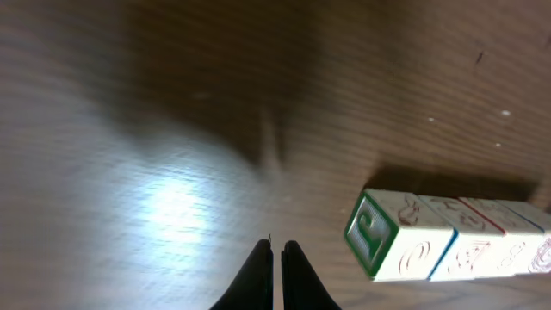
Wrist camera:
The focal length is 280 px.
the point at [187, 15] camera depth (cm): 8.5
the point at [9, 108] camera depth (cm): 8.4
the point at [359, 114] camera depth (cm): 11.6
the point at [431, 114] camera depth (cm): 12.6
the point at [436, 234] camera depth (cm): 11.6
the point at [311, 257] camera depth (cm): 14.6
